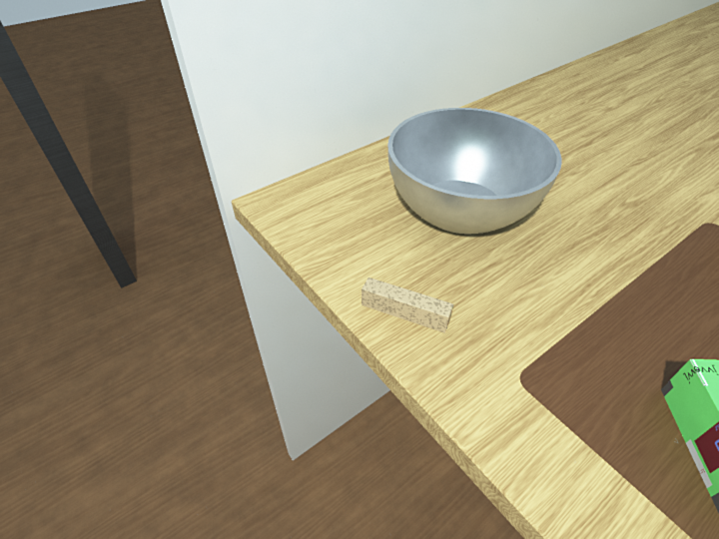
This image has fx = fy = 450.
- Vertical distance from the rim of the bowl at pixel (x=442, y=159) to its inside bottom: 75 mm
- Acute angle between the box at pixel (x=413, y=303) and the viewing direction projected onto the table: 67°
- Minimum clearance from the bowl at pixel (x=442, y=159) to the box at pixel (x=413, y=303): 88 mm
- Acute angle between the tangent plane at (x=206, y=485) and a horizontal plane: 0°
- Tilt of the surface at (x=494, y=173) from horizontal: 50°
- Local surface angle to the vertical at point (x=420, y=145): 23°
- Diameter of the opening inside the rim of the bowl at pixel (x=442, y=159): 170 mm
